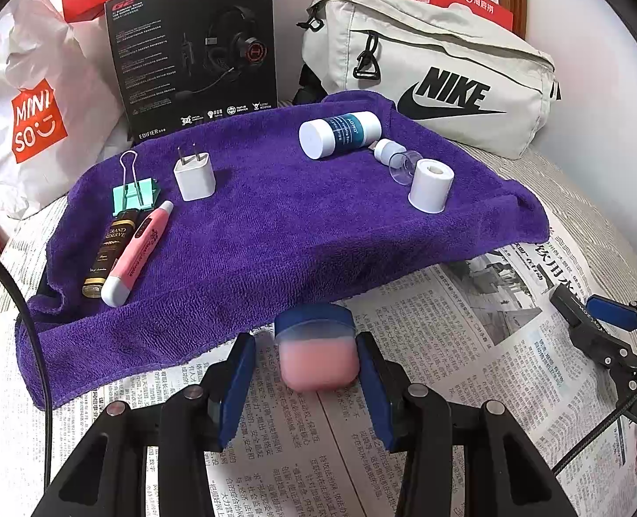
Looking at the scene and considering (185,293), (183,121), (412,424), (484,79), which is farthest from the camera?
(183,121)

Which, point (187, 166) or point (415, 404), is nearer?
point (415, 404)

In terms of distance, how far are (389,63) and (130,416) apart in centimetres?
36.4

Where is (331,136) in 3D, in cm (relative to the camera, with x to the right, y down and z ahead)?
(1.1, -10.4, 21.4)

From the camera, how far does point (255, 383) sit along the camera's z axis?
0.111 metres

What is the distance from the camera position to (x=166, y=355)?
105mm

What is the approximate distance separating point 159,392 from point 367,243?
0.400 feet

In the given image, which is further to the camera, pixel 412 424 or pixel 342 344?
pixel 342 344

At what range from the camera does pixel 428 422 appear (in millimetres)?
60

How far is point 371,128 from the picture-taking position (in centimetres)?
23.4

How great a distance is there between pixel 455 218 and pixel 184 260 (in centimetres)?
16.0

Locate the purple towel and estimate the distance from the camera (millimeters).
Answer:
[264,239], 164 millimeters

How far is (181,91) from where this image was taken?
0.882ft

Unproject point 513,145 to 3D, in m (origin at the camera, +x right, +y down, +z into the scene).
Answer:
(0.272, -0.160, 0.279)

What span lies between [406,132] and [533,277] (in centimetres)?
18.1

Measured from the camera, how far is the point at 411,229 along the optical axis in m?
0.124

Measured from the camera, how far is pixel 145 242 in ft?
0.483

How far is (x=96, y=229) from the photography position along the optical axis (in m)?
0.166
